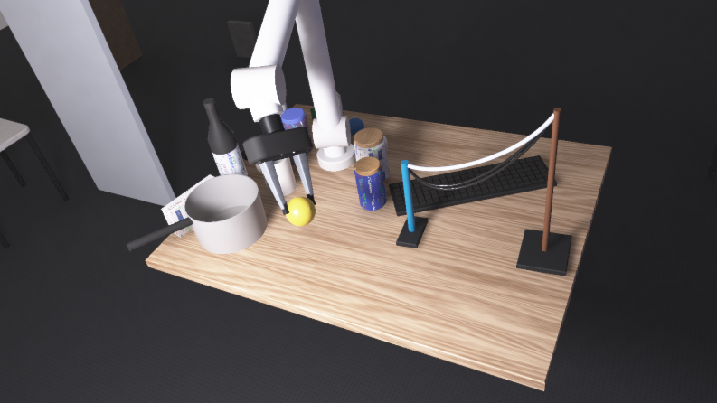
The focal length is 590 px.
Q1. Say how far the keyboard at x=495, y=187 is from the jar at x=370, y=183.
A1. The Euclidean distance from the keyboard at x=495, y=187 to the jar at x=370, y=183 measures 1.1 ft.

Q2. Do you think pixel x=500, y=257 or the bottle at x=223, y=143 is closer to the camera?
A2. Of pixel x=500, y=257 and the bottle at x=223, y=143, the one in front from the camera's view is pixel x=500, y=257.

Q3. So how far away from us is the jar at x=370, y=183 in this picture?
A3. In camera coordinates, the jar at x=370, y=183 has a depth of 5.1 ft.

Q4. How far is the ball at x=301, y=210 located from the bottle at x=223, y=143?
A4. The direct distance between the ball at x=301, y=210 and the bottle at x=223, y=143 works out to 1.5 ft.

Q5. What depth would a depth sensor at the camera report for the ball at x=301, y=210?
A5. The scene depth at the ball at x=301, y=210 is 4.2 ft.

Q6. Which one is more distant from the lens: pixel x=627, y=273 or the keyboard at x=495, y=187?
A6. Between pixel x=627, y=273 and the keyboard at x=495, y=187, the object deeper in the scene is pixel x=627, y=273.

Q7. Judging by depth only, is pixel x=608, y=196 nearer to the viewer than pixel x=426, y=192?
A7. no

